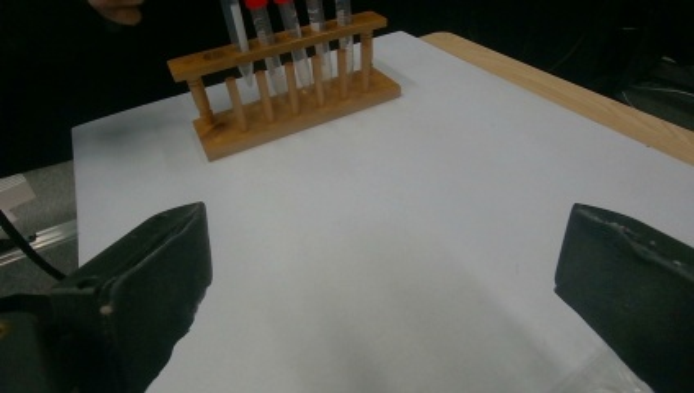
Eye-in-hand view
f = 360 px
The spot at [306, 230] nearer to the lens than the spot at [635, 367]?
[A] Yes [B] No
[B] No
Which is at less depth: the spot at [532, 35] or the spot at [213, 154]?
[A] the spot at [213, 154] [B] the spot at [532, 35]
[A] the spot at [213, 154]
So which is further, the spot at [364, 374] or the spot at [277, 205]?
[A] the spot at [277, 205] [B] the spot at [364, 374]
[A] the spot at [277, 205]
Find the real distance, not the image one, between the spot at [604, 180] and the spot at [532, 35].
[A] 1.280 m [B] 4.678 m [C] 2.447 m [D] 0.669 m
[A] 1.280 m
